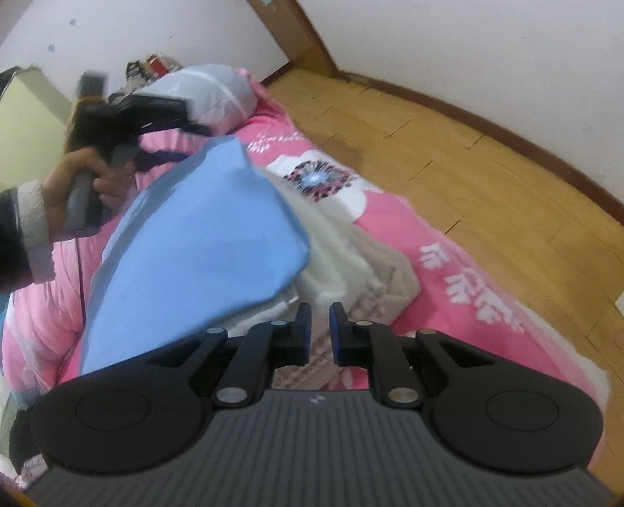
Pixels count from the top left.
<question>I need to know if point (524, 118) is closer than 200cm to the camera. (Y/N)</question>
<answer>Y</answer>
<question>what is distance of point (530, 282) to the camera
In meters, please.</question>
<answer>The depth is 0.705m.</answer>
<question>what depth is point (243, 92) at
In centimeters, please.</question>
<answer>67.4cm.</answer>
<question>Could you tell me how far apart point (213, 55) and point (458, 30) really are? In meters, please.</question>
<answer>2.047m or so.</answer>
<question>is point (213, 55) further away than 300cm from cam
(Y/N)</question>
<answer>N</answer>
